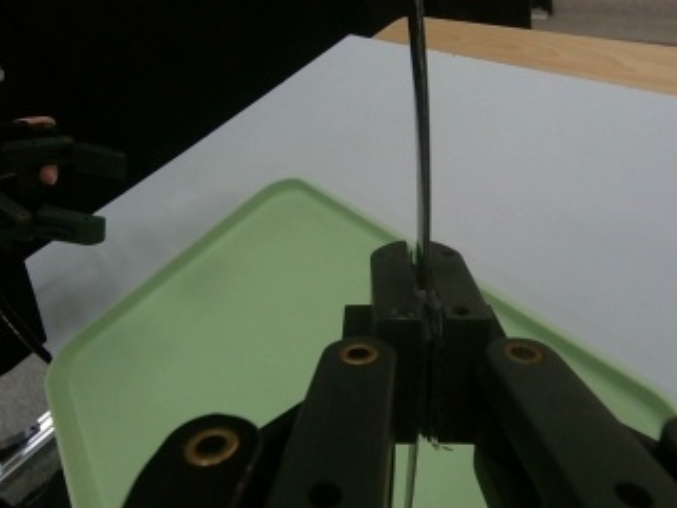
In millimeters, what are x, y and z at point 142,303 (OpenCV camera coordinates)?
(-170, 43, 416)

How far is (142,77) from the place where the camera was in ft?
3.528

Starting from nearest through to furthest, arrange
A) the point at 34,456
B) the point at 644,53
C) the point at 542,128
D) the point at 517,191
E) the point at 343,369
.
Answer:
the point at 343,369 → the point at 517,191 → the point at 542,128 → the point at 644,53 → the point at 34,456

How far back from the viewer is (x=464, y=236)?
328mm

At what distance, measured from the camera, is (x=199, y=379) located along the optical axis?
335mm

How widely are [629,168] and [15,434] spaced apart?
5.789ft

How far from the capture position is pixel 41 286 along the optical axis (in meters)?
0.500

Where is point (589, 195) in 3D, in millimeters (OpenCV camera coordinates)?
(175, -41, 307)

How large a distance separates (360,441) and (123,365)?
1.211 feet

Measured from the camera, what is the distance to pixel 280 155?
494mm

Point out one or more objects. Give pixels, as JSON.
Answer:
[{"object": "thin handle", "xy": [422, 128]}]

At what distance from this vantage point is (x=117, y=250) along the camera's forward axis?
19.27 inches

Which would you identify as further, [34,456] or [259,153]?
[34,456]

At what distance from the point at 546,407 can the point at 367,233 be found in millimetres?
310

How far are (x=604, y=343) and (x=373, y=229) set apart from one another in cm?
18.0

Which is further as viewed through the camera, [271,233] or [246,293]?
[271,233]

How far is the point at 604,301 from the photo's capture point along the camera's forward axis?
25.6cm

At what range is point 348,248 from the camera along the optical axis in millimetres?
362
